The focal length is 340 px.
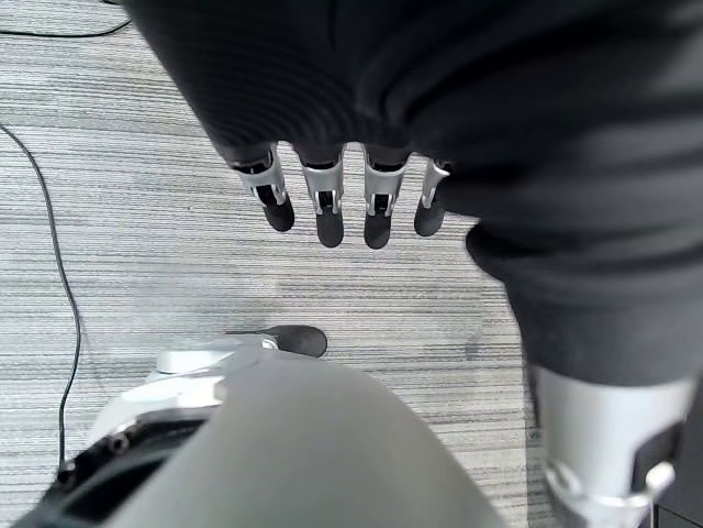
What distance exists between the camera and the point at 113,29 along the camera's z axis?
0.561 m

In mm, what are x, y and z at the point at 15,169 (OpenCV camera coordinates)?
(-540, -184, 529)

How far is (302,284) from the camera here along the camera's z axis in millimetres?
593

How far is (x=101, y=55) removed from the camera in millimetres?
556

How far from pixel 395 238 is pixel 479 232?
0.559 metres

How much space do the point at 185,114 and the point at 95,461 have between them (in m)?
0.585

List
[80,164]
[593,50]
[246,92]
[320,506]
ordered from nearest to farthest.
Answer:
[593,50] → [246,92] → [320,506] → [80,164]

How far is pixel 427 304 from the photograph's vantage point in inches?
24.89

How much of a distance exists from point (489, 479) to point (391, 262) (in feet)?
1.468

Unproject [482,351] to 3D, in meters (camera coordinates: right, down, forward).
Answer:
(0.235, 0.124, 0.651)

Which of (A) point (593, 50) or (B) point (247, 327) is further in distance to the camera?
(B) point (247, 327)

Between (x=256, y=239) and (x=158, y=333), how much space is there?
0.219m

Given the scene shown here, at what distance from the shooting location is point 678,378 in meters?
0.057

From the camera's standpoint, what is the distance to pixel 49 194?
0.537 meters

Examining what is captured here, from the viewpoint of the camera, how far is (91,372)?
1.773 ft

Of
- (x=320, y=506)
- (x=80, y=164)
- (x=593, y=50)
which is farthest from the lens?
(x=80, y=164)

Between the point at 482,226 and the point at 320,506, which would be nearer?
the point at 482,226

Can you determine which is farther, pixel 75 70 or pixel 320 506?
pixel 75 70

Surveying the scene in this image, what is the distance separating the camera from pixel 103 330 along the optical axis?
54.5cm

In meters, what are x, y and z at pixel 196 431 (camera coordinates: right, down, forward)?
(-0.080, 0.071, 0.168)

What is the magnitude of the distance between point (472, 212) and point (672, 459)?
0.061 metres

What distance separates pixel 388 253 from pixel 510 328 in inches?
11.12

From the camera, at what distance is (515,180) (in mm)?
55
